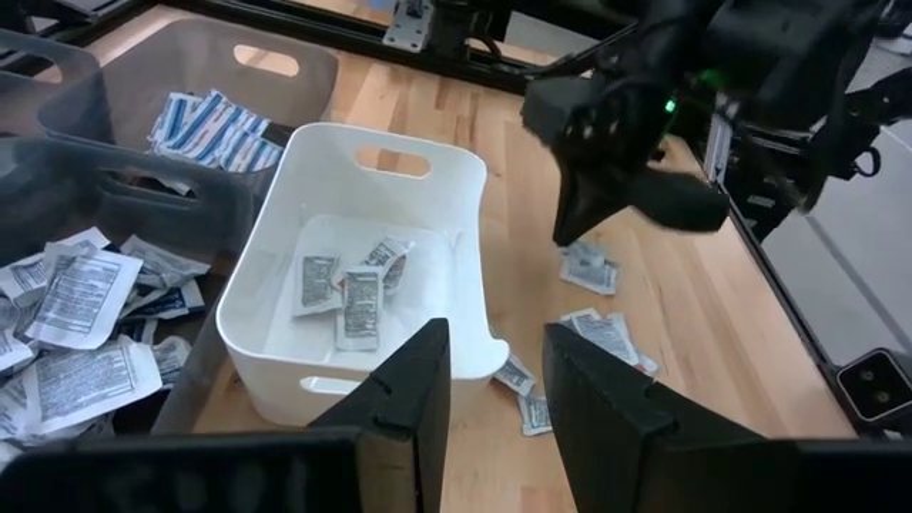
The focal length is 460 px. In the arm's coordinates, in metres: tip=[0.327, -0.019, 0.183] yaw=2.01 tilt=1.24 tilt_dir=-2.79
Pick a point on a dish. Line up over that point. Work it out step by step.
Dish: pixel (349, 291)
Spot straight below the gripper: below the image
Offset right in the image ≈ -0.051 m
Offset up in the image ≈ 0.158 m
Image right, in the arm's axes = (cos(yaw), sin(yaw)) = (cos(2.01), sin(2.01)) = (-0.425, 0.905)
Image up, in the arm's axes = (-sin(yaw), cos(yaw)) = (-0.905, -0.425)
Move = offset right · image right + offset up · image up = -0.051 · (-0.425, 0.905) + 0.158 · (-0.905, -0.425) = (-0.121, -0.113) m
New position = tip + move = (0.327, -0.019) + (-0.121, -0.113) = (0.206, -0.132) m
Distance to move = √((-0.121)² + (-0.113)²) = 0.166 m
Lined up before the move (within 0.02 m)? 0.166 ≥ 0.02, so no
